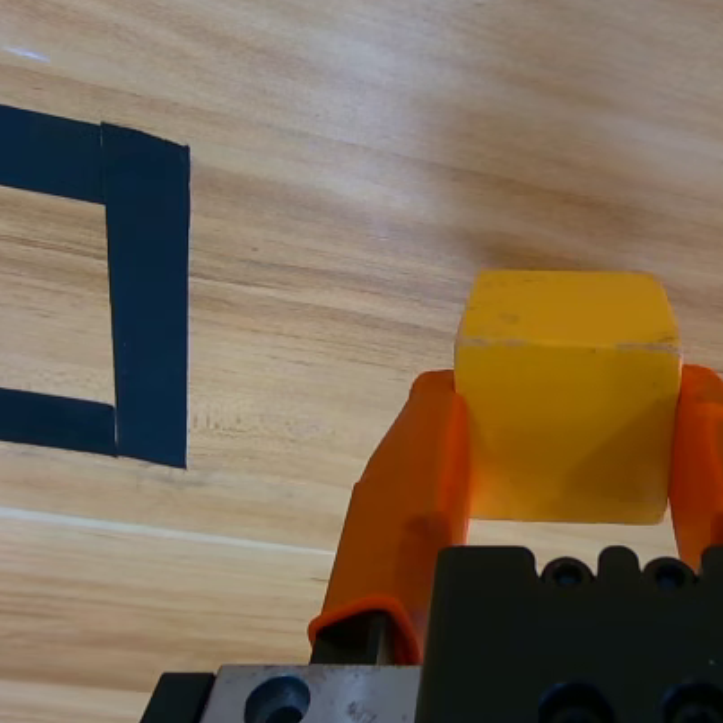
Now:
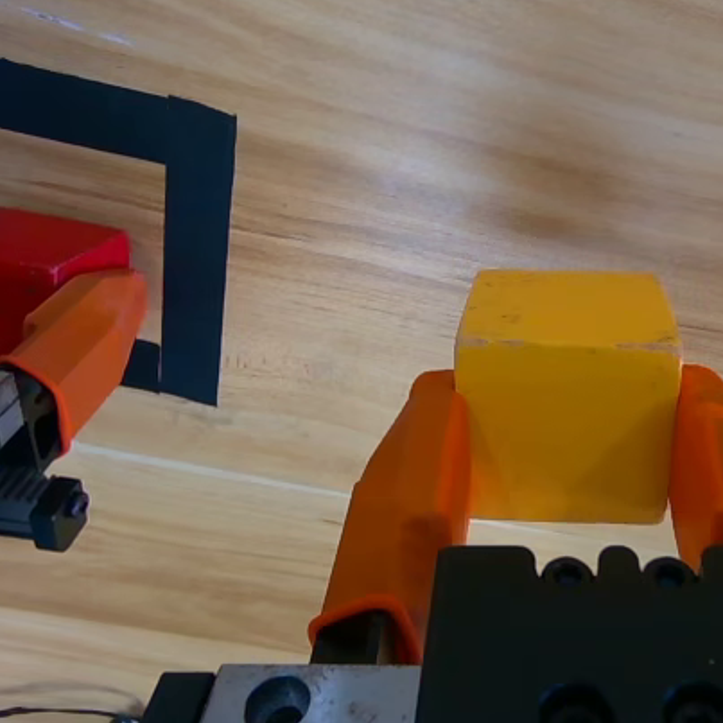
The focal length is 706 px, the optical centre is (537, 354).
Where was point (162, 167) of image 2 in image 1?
[100, 208]
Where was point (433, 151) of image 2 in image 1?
[432, 185]
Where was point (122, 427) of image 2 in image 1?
[77, 493]
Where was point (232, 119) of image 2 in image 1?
[183, 150]
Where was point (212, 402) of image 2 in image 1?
[180, 464]
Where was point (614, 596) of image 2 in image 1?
on the gripper
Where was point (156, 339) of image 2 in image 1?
[110, 400]
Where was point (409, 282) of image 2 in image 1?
[406, 332]
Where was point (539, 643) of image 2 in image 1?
on the gripper
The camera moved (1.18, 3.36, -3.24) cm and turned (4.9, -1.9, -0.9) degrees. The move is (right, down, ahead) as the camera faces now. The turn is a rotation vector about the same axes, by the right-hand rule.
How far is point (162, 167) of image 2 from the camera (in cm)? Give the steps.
Same point in image 1: (100, 208)
Lens distortion: small
Without the rotation = (100, 208) rotated by (-4.9, 1.9, 0.9) degrees = (139, 266)
Parallax in y = 266 - 167 = 99 px
Pixels from centre = 266 - 354 = -88 px
Depth = (focal length * move down - pixels from centre * move ahead) / parallax = (706 * 3.36 - (-88) * (-3.24)) / 99 = (2372.16 - 285.12) / 99 = 2087.04 / 99 = 21.1 cm
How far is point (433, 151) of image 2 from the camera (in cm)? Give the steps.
Same point in image 1: (432, 185)
Lens distortion: small
Without the rotation = (432, 185) rotated by (-4.9, 1.9, 0.9) degrees = (460, 247)
Parallax in y = 247 - 151 = 96 px
Pixels from centre = 247 - 354 = -107 px
Depth = (focal length * move down - pixels from centre * move ahead) / parallax = (706 * 3.36 - (-107) * (-3.24)) / 96 = (2372.16 - 346.68) / 96 = 2025.48 / 96 = 21.1 cm
